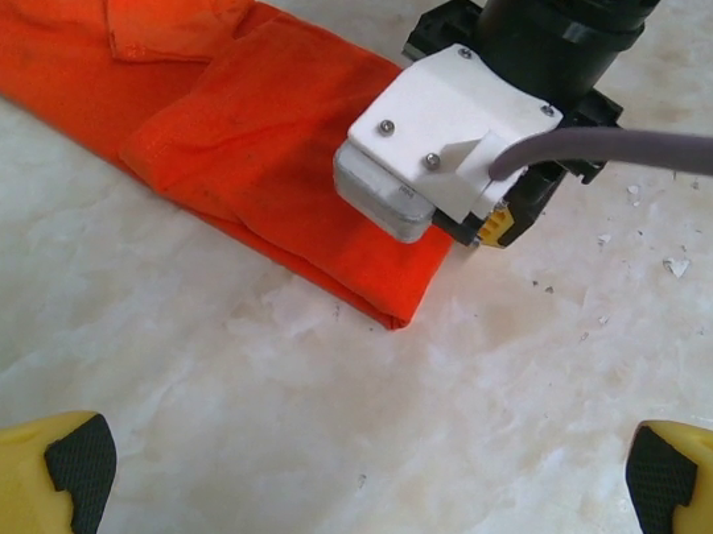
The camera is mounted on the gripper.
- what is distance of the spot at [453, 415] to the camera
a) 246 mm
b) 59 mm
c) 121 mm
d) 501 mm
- a
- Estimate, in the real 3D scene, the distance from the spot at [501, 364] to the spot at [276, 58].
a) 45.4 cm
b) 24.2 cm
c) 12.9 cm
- b
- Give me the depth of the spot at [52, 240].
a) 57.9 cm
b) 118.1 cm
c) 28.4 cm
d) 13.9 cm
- c
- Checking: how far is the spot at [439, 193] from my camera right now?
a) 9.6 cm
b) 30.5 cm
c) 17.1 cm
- c
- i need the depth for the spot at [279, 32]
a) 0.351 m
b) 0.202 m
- a
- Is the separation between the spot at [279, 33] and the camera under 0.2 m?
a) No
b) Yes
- a
